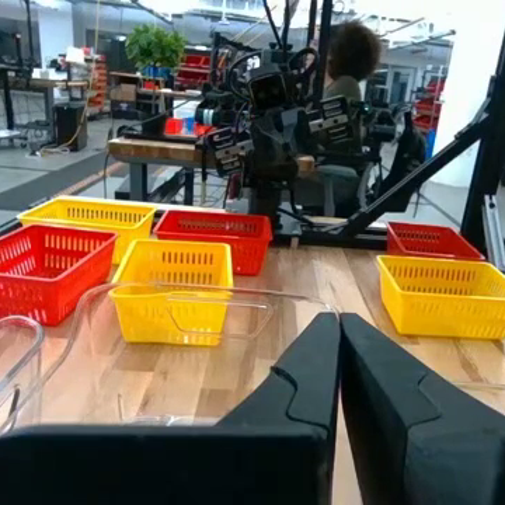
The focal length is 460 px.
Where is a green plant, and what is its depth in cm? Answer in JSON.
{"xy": [155, 44], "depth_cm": 174.7}
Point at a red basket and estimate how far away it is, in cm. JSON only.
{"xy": [49, 251], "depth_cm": 56.6}
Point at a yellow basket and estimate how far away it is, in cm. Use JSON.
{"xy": [450, 303], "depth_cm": 49.9}
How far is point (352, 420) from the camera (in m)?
0.087
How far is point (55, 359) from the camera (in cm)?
40.9
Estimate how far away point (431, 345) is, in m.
0.502
